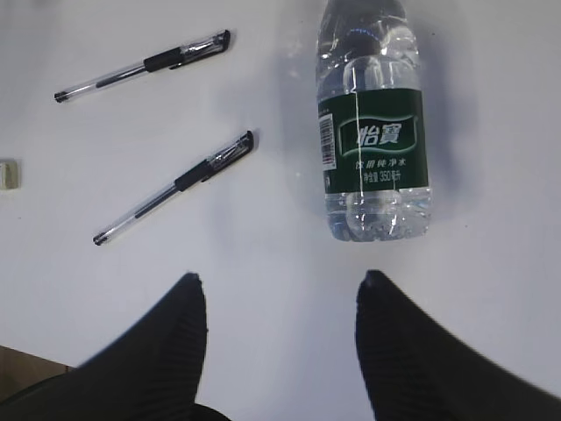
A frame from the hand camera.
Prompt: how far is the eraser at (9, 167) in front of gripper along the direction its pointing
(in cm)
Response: 24.0

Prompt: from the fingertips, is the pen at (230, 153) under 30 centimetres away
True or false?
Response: True

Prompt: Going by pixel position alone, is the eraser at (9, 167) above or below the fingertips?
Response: Above

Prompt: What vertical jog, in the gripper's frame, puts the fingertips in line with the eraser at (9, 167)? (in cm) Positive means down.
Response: 5.4

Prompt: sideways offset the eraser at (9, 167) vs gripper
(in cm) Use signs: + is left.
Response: 21.6

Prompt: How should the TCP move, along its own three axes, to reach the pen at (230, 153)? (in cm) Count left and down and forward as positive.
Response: [3.0, 2.6, 18.8]

